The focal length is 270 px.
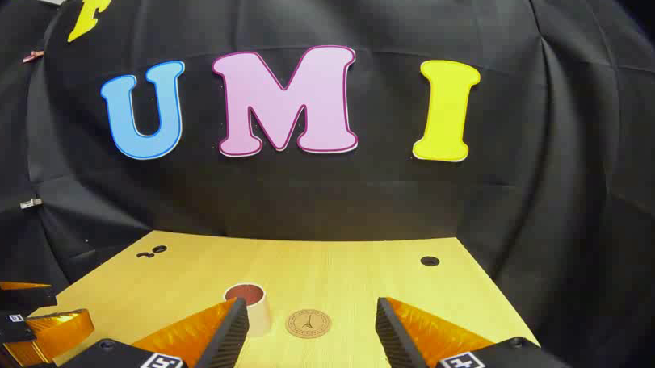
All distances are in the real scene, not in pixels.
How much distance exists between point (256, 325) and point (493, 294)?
49.7cm

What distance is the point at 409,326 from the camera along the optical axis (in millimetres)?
107

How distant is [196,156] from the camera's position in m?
0.65

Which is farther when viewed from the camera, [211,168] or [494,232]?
[494,232]

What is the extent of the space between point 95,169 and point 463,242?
131.2cm

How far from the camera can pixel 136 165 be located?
0.65 m

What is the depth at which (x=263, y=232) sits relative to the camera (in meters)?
0.77

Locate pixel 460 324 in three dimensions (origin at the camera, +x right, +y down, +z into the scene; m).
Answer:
(0.260, 0.295, 0.377)

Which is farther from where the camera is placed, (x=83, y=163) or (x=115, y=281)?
(x=83, y=163)

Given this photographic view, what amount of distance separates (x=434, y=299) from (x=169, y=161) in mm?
798

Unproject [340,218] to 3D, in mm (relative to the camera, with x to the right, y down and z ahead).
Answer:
(38, 112, 743)

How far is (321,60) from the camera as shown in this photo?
0.55 m

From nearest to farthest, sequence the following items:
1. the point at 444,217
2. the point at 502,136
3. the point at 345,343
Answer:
the point at 345,343 < the point at 502,136 < the point at 444,217

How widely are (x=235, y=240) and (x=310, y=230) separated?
0.25m

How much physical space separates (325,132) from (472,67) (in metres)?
0.46

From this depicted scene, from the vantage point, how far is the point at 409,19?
0.51 meters

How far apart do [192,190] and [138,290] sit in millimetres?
371

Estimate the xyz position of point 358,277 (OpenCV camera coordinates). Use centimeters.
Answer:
(7.6, 24.9, 57.7)

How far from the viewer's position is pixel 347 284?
551 mm

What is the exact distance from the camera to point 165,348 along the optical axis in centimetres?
7.3

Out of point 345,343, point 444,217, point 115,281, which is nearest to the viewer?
point 345,343

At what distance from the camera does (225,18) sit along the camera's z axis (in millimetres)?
489

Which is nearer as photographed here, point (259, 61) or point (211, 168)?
point (259, 61)
